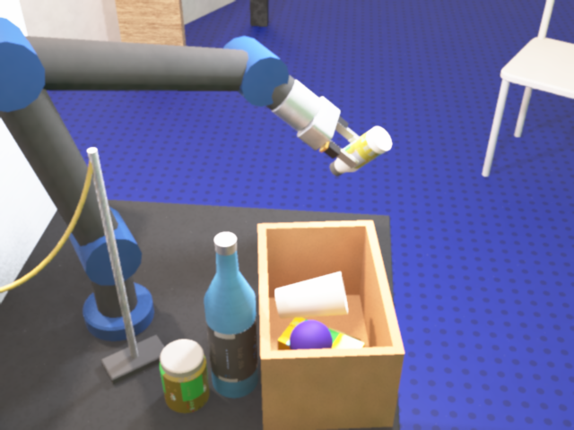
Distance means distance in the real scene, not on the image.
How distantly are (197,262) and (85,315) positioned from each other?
0.251m

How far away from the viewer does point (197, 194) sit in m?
2.653

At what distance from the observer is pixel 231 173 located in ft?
9.099

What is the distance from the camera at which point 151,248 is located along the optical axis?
1371 millimetres

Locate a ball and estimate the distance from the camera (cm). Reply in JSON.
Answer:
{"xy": [310, 336], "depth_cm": 99.7}

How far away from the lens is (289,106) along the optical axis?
3.948 feet

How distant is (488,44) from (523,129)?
0.949 m

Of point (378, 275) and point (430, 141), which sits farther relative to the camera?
point (430, 141)

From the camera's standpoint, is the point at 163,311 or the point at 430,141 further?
the point at 430,141

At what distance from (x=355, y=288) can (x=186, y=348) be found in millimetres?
366

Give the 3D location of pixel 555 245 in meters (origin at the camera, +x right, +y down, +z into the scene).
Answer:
(0.965, 0.111, 2.410)

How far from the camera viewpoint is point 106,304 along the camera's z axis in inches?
45.26

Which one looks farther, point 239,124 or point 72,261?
point 239,124

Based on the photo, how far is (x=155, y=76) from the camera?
101.4 cm

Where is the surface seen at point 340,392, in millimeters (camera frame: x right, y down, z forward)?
(78, 260, 980)

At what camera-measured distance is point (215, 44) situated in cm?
380.1

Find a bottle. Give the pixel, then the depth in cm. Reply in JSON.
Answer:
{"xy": [230, 324], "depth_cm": 97.5}

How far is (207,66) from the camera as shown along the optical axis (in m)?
1.082

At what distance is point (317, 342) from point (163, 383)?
0.247 metres
